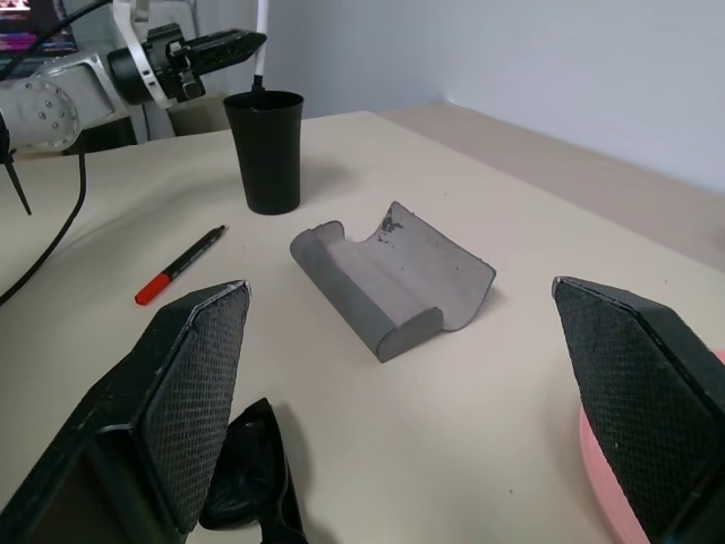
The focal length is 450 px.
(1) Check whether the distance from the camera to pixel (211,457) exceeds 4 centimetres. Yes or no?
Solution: yes
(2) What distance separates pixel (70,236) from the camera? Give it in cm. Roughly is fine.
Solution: It's roughly 45 centimetres from the lens.
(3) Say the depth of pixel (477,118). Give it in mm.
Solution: It's 830 millimetres away.
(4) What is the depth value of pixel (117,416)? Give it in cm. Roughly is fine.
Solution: The depth is 6 centimetres.
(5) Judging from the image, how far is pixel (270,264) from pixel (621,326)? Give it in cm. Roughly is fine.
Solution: About 36 centimetres, straight-line.
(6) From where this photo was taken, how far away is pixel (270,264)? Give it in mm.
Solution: It's about 414 millimetres away.
